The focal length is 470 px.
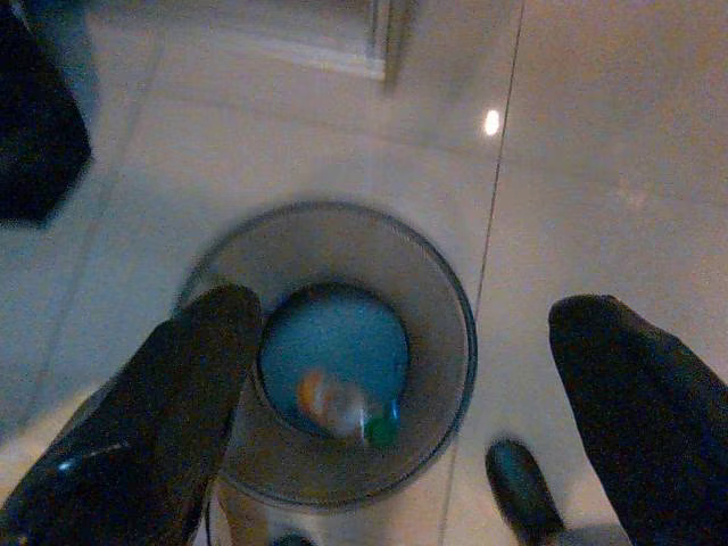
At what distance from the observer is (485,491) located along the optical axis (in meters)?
0.58

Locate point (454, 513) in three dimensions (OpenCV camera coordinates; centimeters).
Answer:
(10.8, 30.2, 57.8)

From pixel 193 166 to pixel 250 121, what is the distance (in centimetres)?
10.5

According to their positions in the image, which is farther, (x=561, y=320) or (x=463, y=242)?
(x=463, y=242)

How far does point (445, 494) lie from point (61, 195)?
2.116ft

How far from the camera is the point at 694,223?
2.176ft

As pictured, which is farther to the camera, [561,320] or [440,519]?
[440,519]

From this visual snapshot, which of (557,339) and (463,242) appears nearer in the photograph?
(557,339)

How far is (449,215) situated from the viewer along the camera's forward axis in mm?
657

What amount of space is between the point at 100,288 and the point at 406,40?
0.56m

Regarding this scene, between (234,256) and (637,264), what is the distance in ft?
1.81

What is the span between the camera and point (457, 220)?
65.6cm

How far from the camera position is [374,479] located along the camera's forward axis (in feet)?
1.35

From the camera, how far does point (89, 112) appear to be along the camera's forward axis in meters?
0.67

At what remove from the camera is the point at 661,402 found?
0.07 m

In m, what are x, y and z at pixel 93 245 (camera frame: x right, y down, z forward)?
(-0.379, -0.038, 0.637)

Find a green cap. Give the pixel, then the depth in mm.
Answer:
(381, 430), 557 mm

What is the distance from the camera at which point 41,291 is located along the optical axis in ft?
2.05
